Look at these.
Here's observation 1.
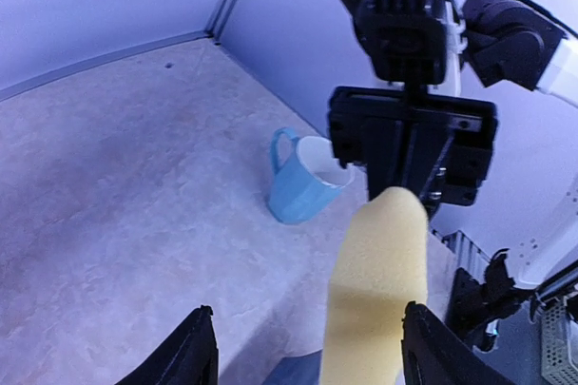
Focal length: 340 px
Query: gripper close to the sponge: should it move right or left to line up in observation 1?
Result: right
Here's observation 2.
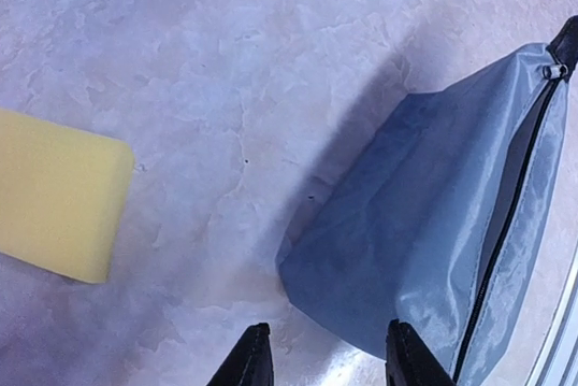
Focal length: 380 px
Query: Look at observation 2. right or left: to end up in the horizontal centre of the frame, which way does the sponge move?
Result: right
